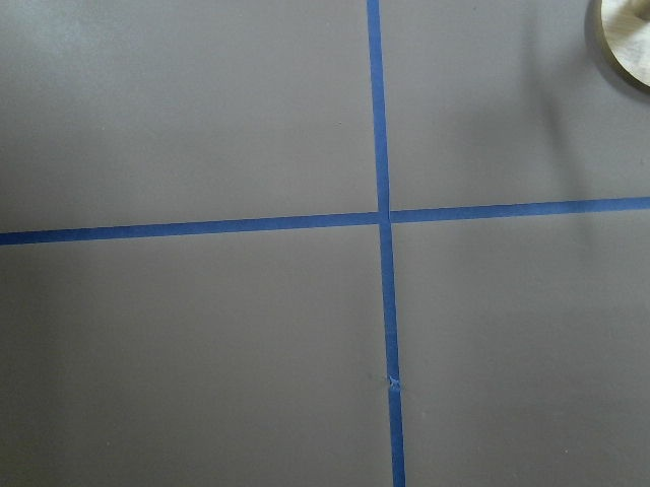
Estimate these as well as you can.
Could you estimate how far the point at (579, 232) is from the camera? It's 370 millimeters away.
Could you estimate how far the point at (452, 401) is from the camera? It's 373 millimeters away.
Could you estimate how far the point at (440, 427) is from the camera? It's 373 millimeters away.
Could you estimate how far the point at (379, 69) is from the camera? It's 375 millimeters away.
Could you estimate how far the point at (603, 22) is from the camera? It's 359 millimeters away.
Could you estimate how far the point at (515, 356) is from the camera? It's 371 millimeters away.
